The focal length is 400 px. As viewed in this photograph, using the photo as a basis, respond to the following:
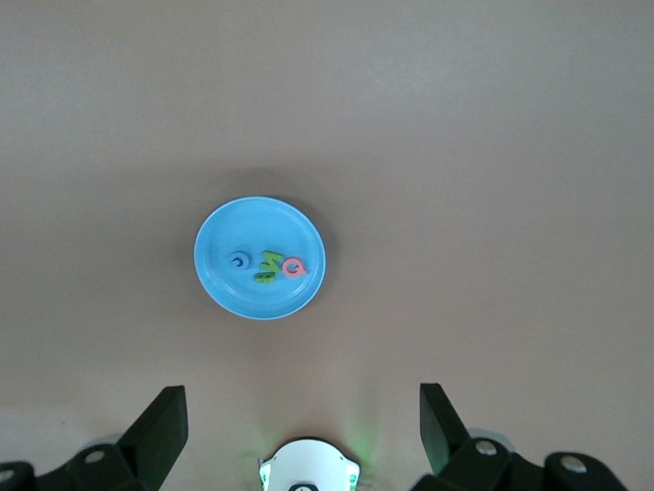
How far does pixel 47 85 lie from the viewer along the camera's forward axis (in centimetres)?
54.9

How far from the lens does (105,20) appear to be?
1.712ft

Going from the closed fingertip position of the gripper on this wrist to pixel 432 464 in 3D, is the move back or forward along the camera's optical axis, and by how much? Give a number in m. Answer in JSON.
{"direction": "back", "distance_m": 0.033}

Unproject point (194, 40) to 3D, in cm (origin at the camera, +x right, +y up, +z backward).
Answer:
(-18.1, 27.7, -52.7)

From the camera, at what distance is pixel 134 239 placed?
0.62m

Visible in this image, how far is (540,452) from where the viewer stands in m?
0.73

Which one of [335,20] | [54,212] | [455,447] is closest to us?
[455,447]

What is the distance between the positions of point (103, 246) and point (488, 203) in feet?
1.96

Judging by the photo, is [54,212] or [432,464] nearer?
[432,464]

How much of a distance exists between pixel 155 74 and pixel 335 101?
251 millimetres

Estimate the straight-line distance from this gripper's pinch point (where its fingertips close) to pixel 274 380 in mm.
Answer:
564

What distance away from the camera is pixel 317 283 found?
24.03 inches

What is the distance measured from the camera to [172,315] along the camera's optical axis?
65.8 cm

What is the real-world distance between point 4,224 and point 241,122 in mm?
415

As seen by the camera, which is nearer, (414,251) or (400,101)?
(400,101)

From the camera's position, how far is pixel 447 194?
0.58 meters

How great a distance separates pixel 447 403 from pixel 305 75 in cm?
50.2

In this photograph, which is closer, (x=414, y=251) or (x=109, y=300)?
(x=414, y=251)

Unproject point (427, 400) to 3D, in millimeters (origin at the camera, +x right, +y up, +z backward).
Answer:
(34, -53, -137)

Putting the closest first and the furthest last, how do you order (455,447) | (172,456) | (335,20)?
(455,447)
(172,456)
(335,20)

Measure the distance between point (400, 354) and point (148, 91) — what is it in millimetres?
559

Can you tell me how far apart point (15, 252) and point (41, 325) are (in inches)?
5.28

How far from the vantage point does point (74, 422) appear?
738mm

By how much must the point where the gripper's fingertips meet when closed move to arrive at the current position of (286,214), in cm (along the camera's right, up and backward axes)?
(-5.3, 10.9, -42.7)

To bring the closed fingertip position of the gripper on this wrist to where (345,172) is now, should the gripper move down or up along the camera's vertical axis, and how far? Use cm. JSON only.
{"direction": "up", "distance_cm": 16.9}

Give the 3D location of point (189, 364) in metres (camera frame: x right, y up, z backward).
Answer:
(-0.244, -0.205, -0.689)

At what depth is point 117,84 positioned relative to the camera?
54.6 cm
